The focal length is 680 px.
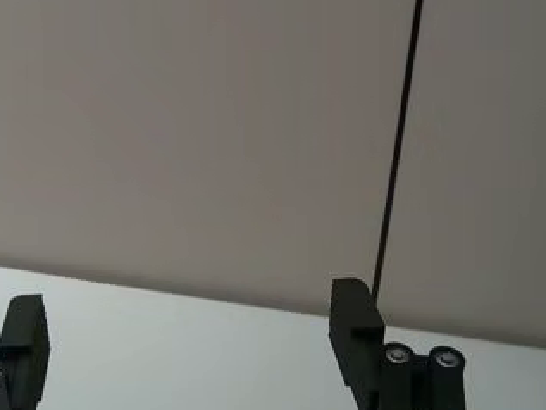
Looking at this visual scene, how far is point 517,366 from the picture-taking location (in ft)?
1.437

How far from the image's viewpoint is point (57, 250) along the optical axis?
475mm

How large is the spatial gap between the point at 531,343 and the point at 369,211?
135mm

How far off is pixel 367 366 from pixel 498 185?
267mm

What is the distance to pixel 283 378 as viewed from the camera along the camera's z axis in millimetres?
416

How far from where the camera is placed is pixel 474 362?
437 mm

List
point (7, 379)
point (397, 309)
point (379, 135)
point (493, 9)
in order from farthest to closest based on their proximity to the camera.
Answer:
point (397, 309)
point (379, 135)
point (493, 9)
point (7, 379)

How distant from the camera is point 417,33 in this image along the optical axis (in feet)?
1.204

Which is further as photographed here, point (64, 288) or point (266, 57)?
point (64, 288)

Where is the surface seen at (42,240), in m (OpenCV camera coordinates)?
(-0.165, 0.026, 0.472)

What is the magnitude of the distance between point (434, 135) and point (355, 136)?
4.3cm

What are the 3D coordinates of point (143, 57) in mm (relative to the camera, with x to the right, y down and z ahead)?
(-77, -88, 392)

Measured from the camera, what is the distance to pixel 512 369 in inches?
17.13

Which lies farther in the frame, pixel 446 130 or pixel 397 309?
pixel 397 309

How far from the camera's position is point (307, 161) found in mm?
413

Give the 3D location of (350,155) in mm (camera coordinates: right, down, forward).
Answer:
(44, -30, 408)

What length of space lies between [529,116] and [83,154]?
0.265 meters

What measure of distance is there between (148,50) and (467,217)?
211 millimetres

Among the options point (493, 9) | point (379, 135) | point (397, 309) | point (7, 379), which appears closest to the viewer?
point (7, 379)

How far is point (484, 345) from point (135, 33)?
285 mm

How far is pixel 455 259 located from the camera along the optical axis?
1.426ft

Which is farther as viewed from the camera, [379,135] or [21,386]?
[379,135]

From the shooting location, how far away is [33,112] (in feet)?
1.382
